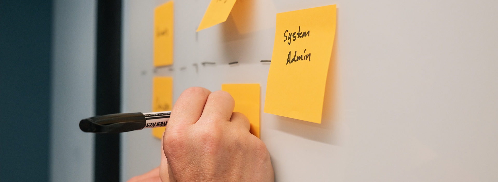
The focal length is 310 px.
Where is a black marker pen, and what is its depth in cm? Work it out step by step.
Position in the image: (124, 122)
Edges: (80, 126), (168, 118)
Apparent size = sqrt((168 - 80)^2 + (126 - 118)^2) = 88 px
True size ≈ 6.7 cm
Depth = focal length * true size / apparent size = 310 * 6.7 / 88 = 23.6 cm
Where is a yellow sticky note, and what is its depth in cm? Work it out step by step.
Position in the image: (300, 63)
Edges: (289, 116), (312, 8)
Apparent size = sqrt((312 - 289)^2 + (116 - 8)^2) = 110 px
True size ≈ 7.6 cm
Depth = focal length * true size / apparent size = 310 * 7.6 / 110 = 21.4 cm
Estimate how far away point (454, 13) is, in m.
0.159
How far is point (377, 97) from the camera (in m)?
0.183
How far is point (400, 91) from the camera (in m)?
0.174
